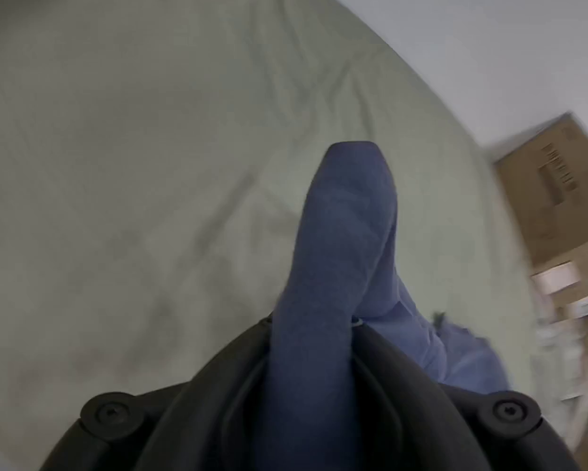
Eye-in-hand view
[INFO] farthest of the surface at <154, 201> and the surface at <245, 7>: the surface at <245, 7>
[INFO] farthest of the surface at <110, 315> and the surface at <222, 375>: the surface at <110, 315>
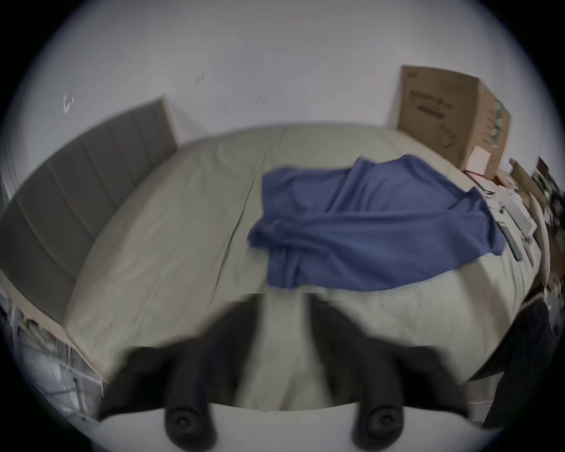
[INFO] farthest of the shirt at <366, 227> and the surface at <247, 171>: the surface at <247, 171>
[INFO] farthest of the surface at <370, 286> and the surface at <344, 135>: the surface at <344, 135>
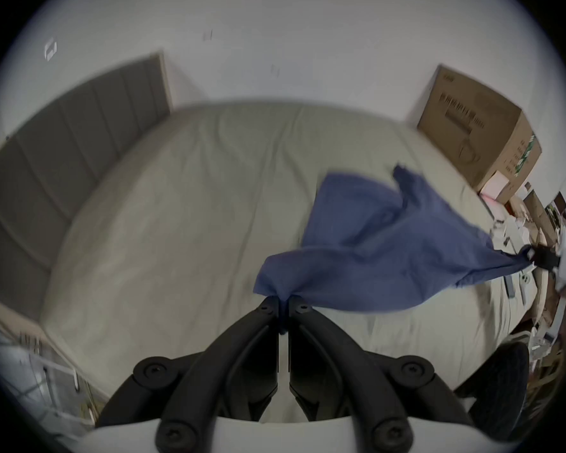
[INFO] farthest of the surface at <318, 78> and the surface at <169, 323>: the surface at <318, 78>
